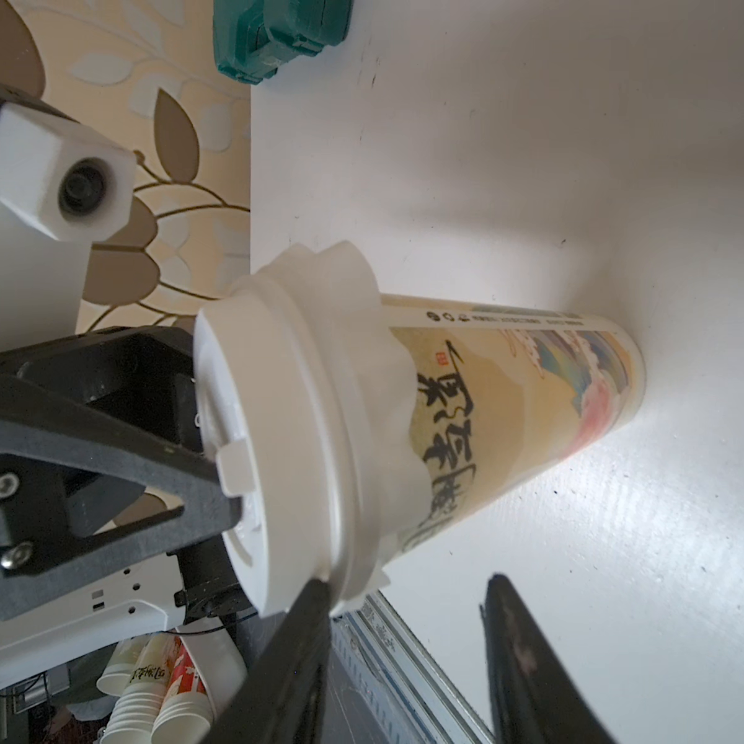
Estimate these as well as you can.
Q1. I need to center on the stiff white lid at (286, 420). Shift left or right?
A1. left

Q2. Straight-line distance, gripper fingertips to the leak-proof paper at (376, 336), in m? Roughly is fine. Digits only.
A2. 0.06

